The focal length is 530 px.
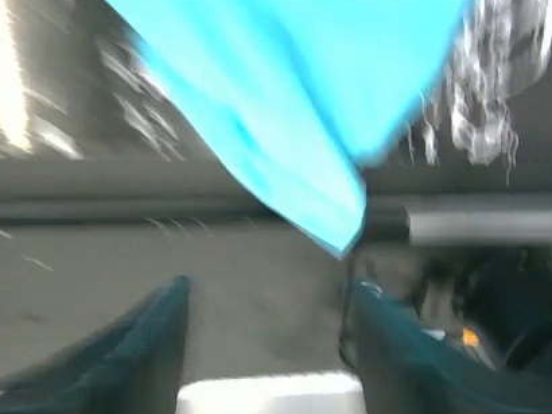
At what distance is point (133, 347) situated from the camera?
0.315 feet

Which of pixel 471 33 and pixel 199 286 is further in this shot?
pixel 199 286

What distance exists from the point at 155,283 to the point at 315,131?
0.12 meters

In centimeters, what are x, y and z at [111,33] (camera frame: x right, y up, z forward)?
(-7.2, 7.5, 23.0)

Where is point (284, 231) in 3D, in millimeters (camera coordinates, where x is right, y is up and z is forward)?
(5, -13, 290)

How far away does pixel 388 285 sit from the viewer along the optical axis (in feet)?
1.01

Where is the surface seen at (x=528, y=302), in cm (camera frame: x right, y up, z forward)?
(13.4, -5.1, 27.8)

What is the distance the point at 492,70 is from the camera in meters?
0.26

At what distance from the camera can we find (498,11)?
0.25 m

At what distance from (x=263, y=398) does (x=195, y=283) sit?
109mm

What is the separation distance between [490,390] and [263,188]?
0.20m

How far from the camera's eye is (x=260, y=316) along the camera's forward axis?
318 millimetres

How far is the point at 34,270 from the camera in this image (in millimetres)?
282

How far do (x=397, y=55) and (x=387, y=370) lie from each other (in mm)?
179

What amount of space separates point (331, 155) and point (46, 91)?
0.14 meters

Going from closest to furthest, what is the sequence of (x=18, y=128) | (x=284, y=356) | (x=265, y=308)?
(x=18, y=128) → (x=265, y=308) → (x=284, y=356)

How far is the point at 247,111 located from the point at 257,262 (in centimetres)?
9.2

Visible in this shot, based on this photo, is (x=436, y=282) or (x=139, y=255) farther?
(x=436, y=282)

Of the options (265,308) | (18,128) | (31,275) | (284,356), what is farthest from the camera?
(284,356)

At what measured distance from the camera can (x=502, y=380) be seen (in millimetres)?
78

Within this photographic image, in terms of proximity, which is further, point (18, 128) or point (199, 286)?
point (199, 286)

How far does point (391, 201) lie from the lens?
11.59 inches

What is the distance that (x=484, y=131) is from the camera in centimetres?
27.8
